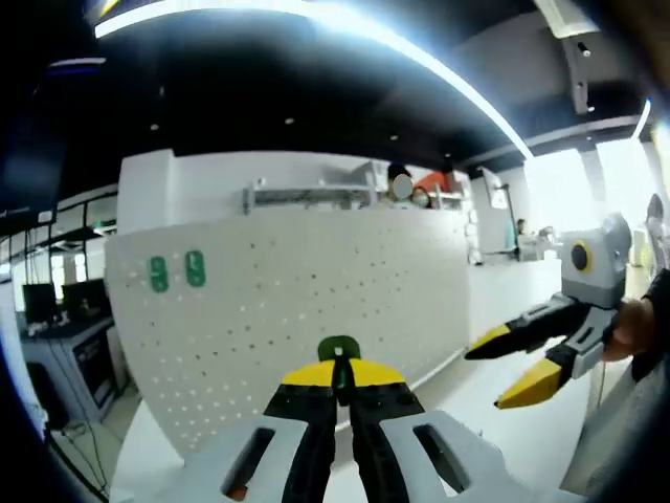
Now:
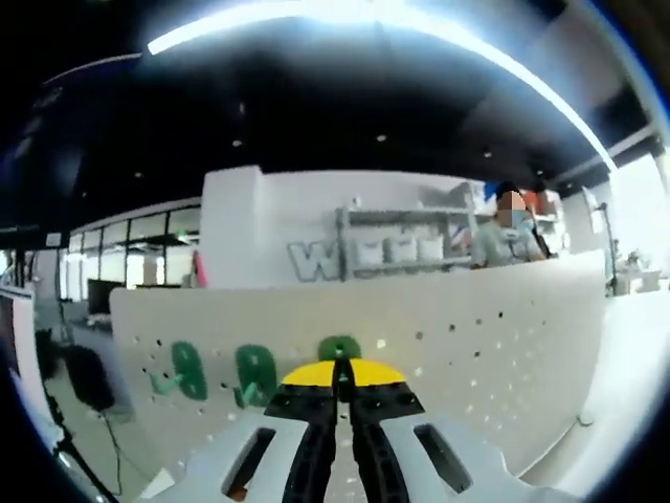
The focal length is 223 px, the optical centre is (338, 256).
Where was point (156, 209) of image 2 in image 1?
[77, 199]
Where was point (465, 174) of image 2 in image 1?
[371, 155]
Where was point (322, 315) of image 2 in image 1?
[224, 232]
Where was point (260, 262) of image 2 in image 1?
hidden
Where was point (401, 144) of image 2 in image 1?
[309, 126]
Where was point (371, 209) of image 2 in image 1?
[274, 187]
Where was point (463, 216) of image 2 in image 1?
[365, 193]
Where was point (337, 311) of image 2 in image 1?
[231, 230]
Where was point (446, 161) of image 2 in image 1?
[351, 143]
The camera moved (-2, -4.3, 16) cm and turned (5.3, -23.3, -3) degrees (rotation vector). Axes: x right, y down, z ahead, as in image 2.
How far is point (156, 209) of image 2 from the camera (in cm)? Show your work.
In image 1: (77, 199)
Lens distortion: too large to triangulate
Depth ≈ 280.2 cm
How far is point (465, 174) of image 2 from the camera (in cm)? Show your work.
In image 1: (371, 155)
Lens distortion: too large to triangulate
Depth ≈ 273.3 cm
